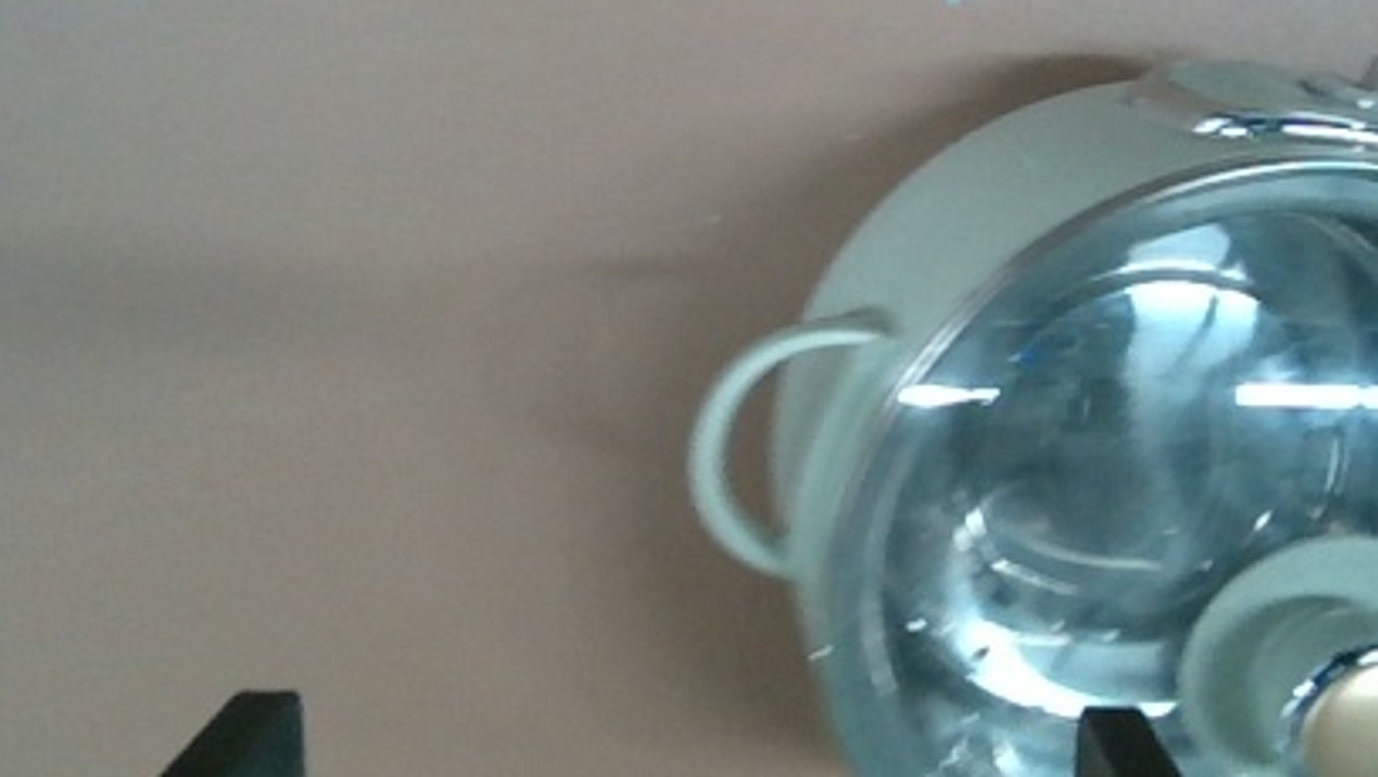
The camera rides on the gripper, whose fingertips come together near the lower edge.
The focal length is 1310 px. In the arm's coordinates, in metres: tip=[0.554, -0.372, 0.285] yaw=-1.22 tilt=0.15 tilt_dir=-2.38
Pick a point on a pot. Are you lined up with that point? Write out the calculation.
Pot: at (1217, 407)
Going straight down, the gripper lands at: (689, 267)
Offset right in the picture ~ 0.164 m
Offset up in the picture ~ -0.038 m
Picture right, in the arm's axes = (cos(yaw), sin(yaw)) = (cos(-1.22), sin(-1.22)) = (0.344, -0.939)
Picture up, in the arm's axes = (-sin(yaw), cos(yaw)) = (0.939, 0.344)
Move = offset right * picture right + offset up * picture up = 0.164 * (0.344, -0.939) + (-0.038) * (0.939, 0.344) = (0.021, -0.167) m
New position = tip + move = (0.554, -0.372) + (0.021, -0.167) = (0.575, -0.539) m
Distance to move = sqrt(0.021**2 + (-0.167)**2) = 0.168 m
Lined up (within 0.02 m)? 0.168 >= 0.02, so no
